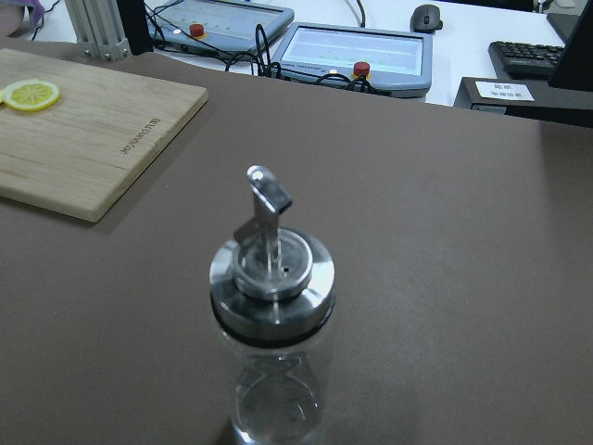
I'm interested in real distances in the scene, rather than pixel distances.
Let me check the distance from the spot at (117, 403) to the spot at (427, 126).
444 millimetres

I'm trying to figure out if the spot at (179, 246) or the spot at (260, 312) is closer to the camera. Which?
The spot at (260, 312)

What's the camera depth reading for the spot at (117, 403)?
295 millimetres

